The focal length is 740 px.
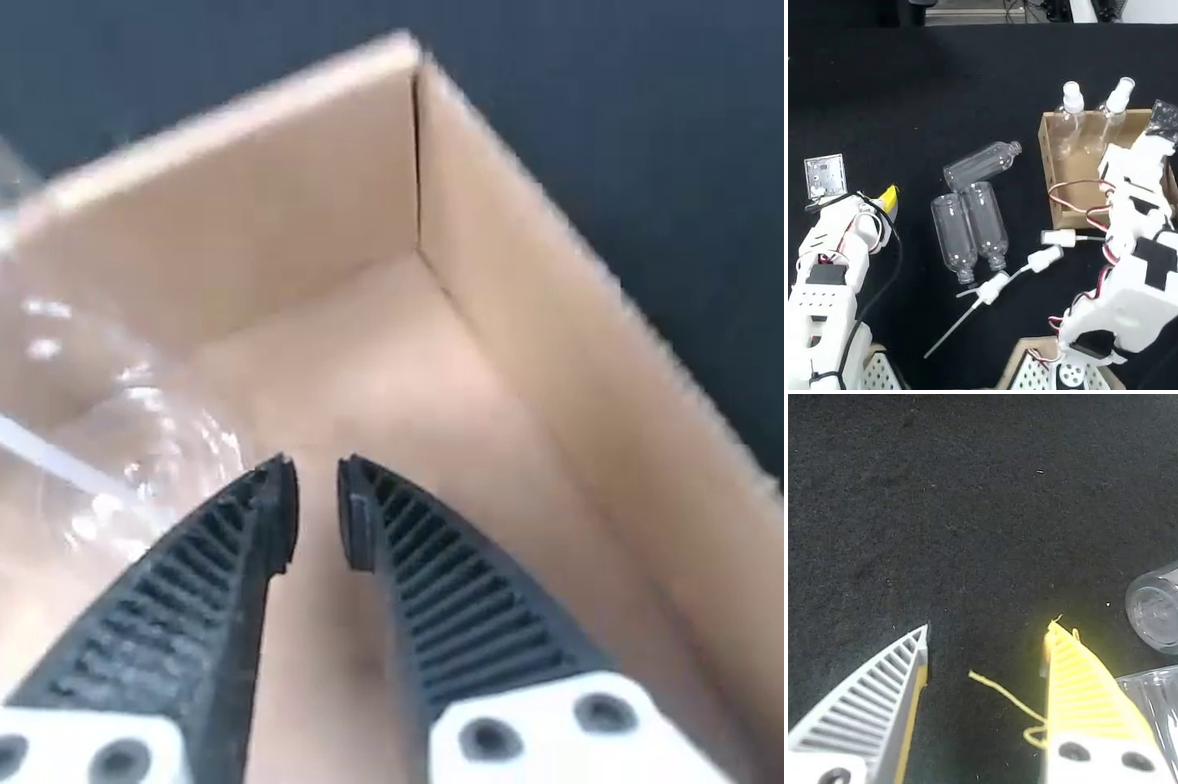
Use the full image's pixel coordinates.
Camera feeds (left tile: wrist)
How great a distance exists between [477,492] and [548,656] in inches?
2.70

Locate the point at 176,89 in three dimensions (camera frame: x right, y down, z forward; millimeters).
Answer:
(-55, -77, 188)

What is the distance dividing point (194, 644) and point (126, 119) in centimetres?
14.5

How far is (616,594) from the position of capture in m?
0.146

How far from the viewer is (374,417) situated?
162 millimetres

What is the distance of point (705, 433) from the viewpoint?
10.2 centimetres

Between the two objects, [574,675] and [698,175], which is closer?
[574,675]

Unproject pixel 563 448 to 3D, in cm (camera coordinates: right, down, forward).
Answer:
(3.5, 1.2, 15.4)

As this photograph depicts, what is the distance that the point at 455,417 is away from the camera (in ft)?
0.528

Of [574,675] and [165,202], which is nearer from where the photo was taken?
[574,675]

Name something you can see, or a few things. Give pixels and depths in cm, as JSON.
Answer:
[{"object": "box wall", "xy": [241, 197], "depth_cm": 13.6}]

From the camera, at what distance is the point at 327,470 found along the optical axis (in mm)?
159

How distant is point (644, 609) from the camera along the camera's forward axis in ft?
0.475

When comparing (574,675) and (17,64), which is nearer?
(574,675)

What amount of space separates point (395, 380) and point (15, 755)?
10.6 centimetres

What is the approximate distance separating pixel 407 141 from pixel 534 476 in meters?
0.072

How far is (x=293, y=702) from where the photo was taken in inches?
5.73

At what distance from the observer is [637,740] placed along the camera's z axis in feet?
0.248
